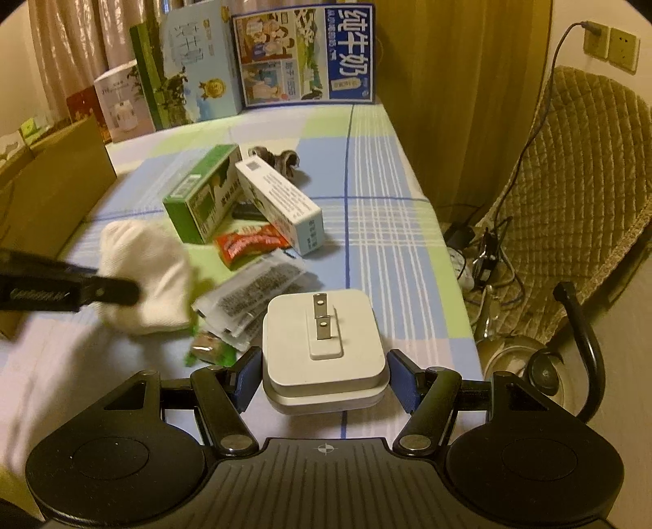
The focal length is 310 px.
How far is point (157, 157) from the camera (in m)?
0.460
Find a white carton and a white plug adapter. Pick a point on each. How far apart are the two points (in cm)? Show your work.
White carton: pixel (293, 213), depth ≈ 24.2 cm
White plug adapter: pixel (324, 362), depth ≈ 12.3 cm
Offset in the image plane ≈ 9.2 cm
Depth offset = 24.2 - 12.3 = 11.9 cm
Distance = √(offset in the image plane² + depth offset²) = √(9.2² + 11.9²) = 15.0 cm
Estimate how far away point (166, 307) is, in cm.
20.9
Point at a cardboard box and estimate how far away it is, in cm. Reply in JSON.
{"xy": [204, 193], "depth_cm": 27.5}
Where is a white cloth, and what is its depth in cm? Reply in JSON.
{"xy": [137, 250], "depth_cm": 19.5}
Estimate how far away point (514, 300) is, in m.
0.621
